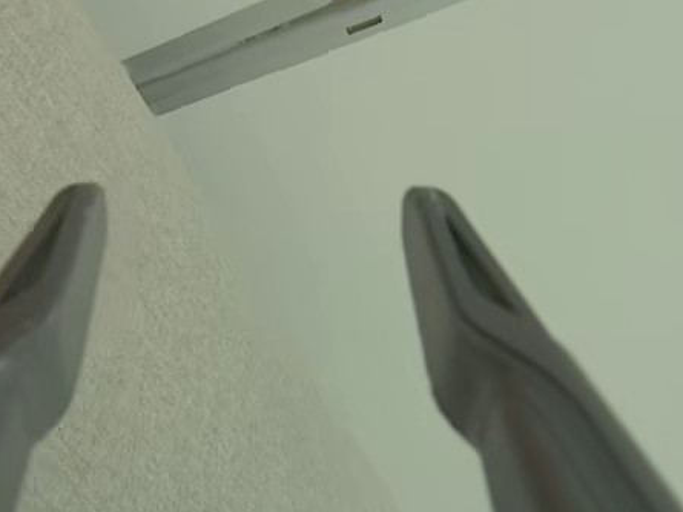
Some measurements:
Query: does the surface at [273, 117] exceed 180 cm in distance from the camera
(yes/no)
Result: no
